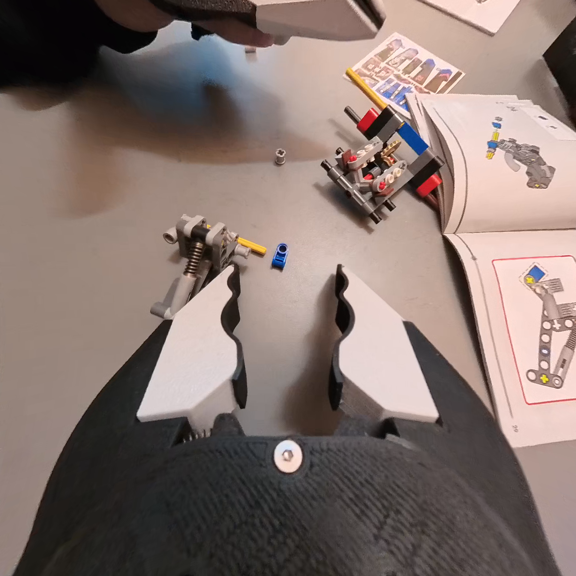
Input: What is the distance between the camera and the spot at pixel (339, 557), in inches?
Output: about 1.5 in
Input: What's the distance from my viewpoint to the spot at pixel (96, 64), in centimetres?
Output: about 20.1 cm
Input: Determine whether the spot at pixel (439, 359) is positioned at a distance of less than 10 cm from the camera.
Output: yes
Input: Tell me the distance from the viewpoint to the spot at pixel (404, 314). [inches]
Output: about 6.1 in
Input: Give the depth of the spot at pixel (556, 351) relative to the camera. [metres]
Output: about 0.148 m
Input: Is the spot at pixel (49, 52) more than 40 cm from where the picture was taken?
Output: no
